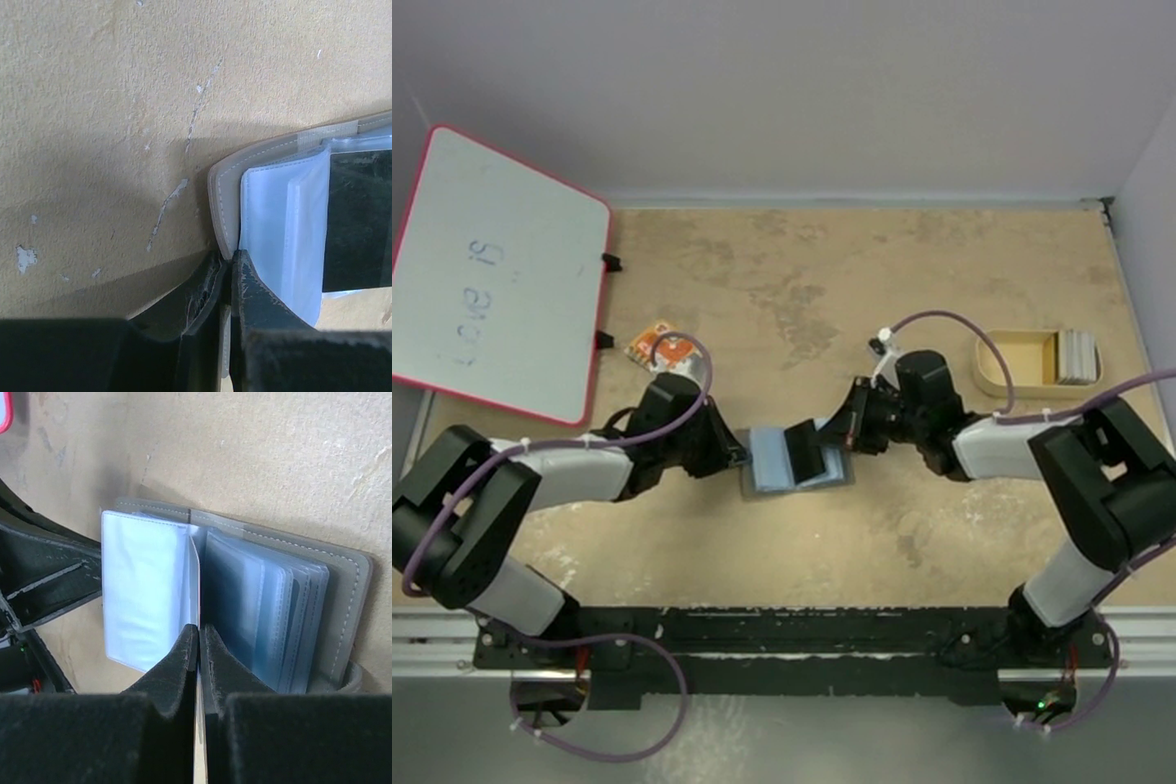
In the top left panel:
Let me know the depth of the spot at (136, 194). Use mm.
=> 126 millimetres.
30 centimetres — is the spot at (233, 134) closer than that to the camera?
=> Yes.
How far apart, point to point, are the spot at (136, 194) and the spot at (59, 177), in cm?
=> 2.5 centimetres.
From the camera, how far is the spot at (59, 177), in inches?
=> 4.4 inches.
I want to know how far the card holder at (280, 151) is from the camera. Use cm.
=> 14.8 centimetres.
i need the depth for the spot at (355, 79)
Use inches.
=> 6.6 inches.
